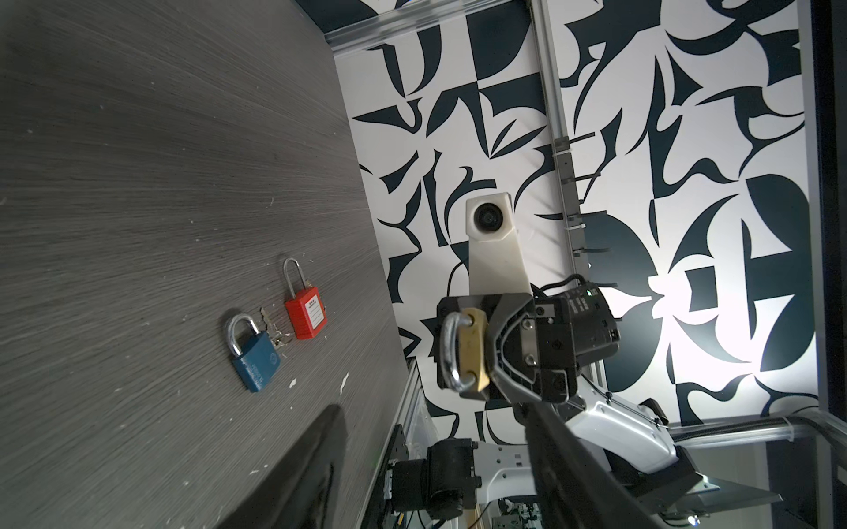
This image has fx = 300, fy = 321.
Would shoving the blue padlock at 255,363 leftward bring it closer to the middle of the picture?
No.
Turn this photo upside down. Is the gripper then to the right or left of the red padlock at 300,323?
Left.
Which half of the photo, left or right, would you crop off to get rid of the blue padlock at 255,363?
Left.
